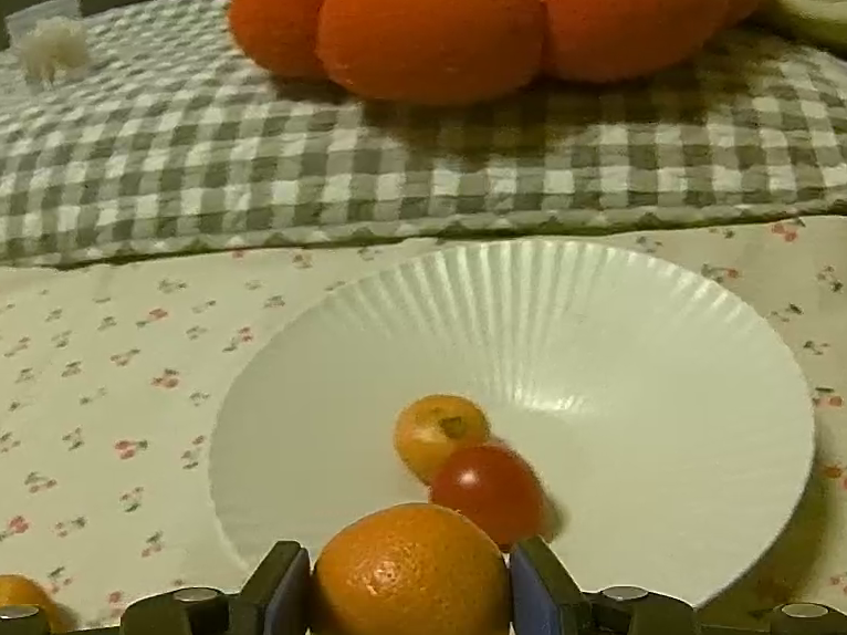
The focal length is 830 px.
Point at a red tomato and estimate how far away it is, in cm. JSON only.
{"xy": [487, 481], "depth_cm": 26.6}
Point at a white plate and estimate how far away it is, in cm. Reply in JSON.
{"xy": [652, 401], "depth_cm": 30.9}
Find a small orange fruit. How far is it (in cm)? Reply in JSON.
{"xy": [412, 586], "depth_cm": 12.3}
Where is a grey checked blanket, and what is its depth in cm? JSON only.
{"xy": [174, 146], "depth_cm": 49.6}
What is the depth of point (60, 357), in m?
0.429
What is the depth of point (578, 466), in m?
0.304
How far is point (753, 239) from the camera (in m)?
0.387
